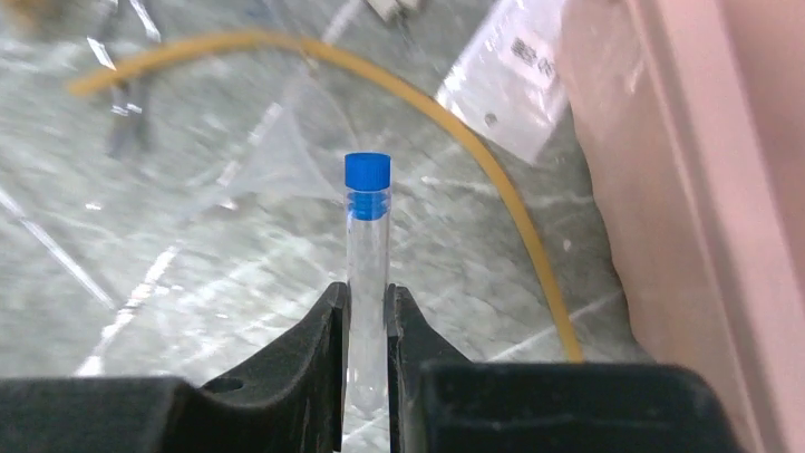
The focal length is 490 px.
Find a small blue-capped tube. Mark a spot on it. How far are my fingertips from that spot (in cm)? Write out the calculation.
Where the fingertips would meet: at (371, 297), depth ≈ 14.9 cm
Small blue-capped tube: at (366, 165), depth ≈ 12.7 cm
Ahead = object depth - fingertip depth = 12.7 - 14.9 = -2.2 cm
Right of the fingertips ≈ -0.1 cm
Down from the fingertips ≈ -3.7 cm
Total distance = √(ahead² + right² + down²) = √((-2.2)² + (-0.1)² + (-3.7)²) = 4.3 cm
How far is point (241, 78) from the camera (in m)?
0.253
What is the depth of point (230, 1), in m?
0.252
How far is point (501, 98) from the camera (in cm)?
24.3
